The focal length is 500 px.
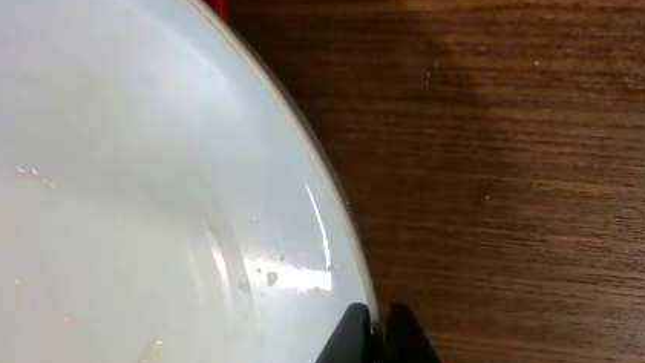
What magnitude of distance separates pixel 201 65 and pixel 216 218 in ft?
0.111

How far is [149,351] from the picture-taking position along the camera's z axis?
0.427 feet

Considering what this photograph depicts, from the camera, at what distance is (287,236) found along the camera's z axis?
0.110m

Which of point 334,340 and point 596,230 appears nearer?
point 334,340

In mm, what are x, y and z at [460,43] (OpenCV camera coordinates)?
(31, -31, 107)

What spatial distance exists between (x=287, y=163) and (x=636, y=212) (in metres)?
0.083

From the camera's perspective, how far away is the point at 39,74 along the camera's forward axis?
0.114 m

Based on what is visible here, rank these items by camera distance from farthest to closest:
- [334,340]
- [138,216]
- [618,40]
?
[138,216] → [618,40] → [334,340]

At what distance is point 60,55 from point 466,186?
0.095 metres

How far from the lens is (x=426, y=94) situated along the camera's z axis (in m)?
0.112

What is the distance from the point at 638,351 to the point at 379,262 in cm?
7.1

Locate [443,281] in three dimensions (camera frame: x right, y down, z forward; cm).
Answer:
(3.2, 2.6, 12.9)

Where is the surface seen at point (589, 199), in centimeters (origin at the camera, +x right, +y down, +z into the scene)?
(6.4, 0.5, 11.3)

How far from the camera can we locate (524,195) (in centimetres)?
11.6

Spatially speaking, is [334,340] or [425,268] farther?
[425,268]

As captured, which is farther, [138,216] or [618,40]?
[138,216]

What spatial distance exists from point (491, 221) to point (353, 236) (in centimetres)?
3.8

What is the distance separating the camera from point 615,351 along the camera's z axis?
125 mm

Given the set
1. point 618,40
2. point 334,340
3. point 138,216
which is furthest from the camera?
point 138,216

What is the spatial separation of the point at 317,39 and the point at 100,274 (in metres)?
0.077

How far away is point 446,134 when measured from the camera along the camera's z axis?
0.376 ft

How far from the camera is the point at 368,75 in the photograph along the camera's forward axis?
0.373 feet

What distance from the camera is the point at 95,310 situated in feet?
0.432
